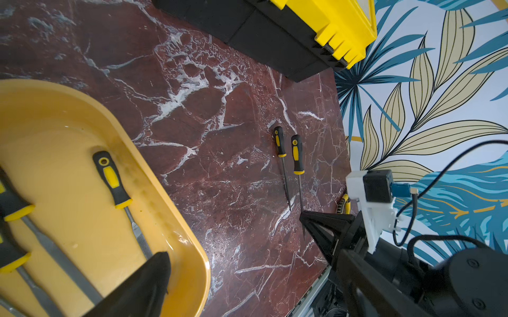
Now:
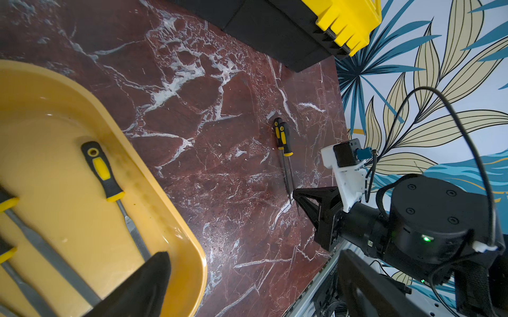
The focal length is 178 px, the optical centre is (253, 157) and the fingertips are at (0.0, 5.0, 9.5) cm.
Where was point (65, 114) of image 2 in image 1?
[79, 126]
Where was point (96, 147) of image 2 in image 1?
[106, 156]
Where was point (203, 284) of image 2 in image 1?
[206, 289]
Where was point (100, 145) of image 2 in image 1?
[110, 155]
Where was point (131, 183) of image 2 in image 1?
[139, 191]
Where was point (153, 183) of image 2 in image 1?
[160, 190]
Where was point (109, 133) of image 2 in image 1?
[119, 142]
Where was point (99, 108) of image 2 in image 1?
[110, 119]
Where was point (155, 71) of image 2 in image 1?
[162, 83]
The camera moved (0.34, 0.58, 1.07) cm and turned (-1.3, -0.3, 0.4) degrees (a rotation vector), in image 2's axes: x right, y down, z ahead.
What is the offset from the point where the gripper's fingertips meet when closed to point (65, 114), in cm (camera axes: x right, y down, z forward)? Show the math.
Match in image 1: (79, 126)
Lens distortion: small
With the camera's turn undone = (79, 126) rotated by (1.3, 0.3, -0.4) degrees = (80, 123)
Parallax in x = 80 - 65 = 15 px
Pixels from centre = 80 - 253 = -173 px
Depth = (focal length * move right - pixels from centre * move ahead) / parallax = (178 * 0.34 - (-173) * 1.07) / 15 = (60.52 - (-185.11)) / 15 = 245.63 / 15 = 16.4 cm
Right of the camera ~ -17.4 cm
Down from the camera ~ -3.7 cm
Offset = (right, down, depth) - fingertips = (-17.4, -3.7, 16.4) - (0.0, 5.0, 9.5) = (-17.4, -8.7, 6.9) cm
If I closed now, would that point be between the fingertips? no
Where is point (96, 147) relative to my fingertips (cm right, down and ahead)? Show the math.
Match in image 1: (106, 156)
Lens distortion: small, but non-square pixels can throw off triangulation
Estimated depth ~ 17.9 cm
Right of the camera = (x - centre x) * depth / focal length = (96 - 253) * 17.9 / 178 = -15.8 cm
Down from the camera = (y - centre y) * depth / focal length = (147 - 157) * 17.9 / 178 = -1.0 cm
Offset = (right, down, depth) - fingertips = (-15.8, -1.0, 17.9) - (0.0, 5.0, 9.5) = (-15.8, -6.0, 8.4) cm
If I closed now, would that point be between the fingertips? no
